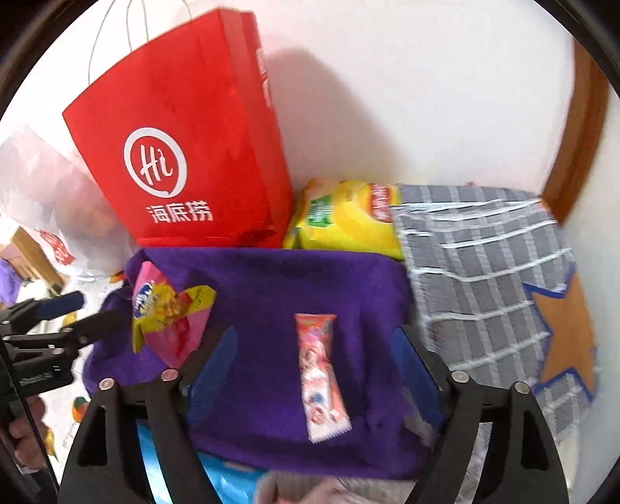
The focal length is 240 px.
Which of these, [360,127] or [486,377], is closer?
[486,377]

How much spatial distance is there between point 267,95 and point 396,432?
12.44 inches

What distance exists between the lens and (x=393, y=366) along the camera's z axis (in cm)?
16.4

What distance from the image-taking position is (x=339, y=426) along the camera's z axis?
0.140 metres

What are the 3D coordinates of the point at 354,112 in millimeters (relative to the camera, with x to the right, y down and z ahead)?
(50, -187, 249)

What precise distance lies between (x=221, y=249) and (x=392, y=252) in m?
0.193

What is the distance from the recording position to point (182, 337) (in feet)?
0.679

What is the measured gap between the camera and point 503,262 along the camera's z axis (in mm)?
214

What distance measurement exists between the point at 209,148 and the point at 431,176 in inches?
11.64

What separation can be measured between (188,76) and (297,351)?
0.829ft

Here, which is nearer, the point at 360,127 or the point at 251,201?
the point at 251,201

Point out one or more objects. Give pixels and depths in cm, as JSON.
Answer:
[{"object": "tall red paper bag", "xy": [186, 155], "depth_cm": 17.4}, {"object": "yellow chips bag", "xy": [341, 221], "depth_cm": 26.2}, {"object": "grey checked cloth", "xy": [484, 271], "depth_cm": 21.6}, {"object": "slim pink stick snack", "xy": [320, 372], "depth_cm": 17.5}, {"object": "purple towel", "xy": [271, 279], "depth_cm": 26.3}]

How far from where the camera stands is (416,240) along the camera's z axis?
21.0 cm

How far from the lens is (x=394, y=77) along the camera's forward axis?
207 millimetres

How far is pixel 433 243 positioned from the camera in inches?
8.33

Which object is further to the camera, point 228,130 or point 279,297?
point 279,297

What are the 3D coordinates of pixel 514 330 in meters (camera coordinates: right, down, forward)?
(0.208, 0.069, 0.176)

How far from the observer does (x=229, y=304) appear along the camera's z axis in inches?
9.89
